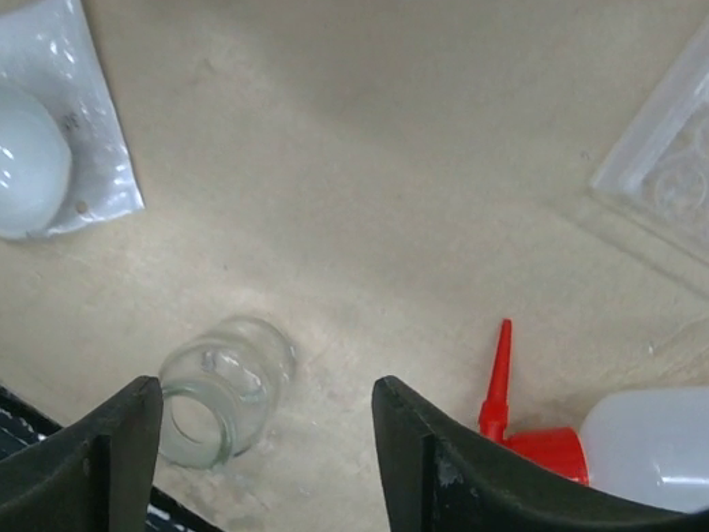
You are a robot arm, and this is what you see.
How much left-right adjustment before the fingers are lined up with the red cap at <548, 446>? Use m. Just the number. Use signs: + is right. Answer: +0.100
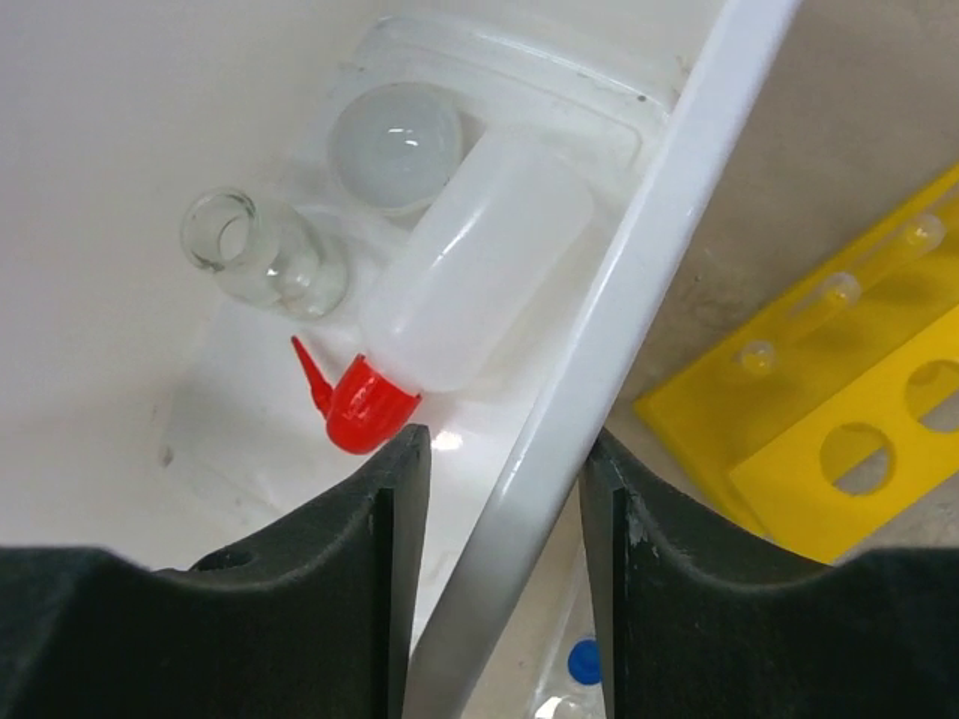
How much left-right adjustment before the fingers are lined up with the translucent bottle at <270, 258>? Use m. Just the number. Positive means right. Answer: -0.098
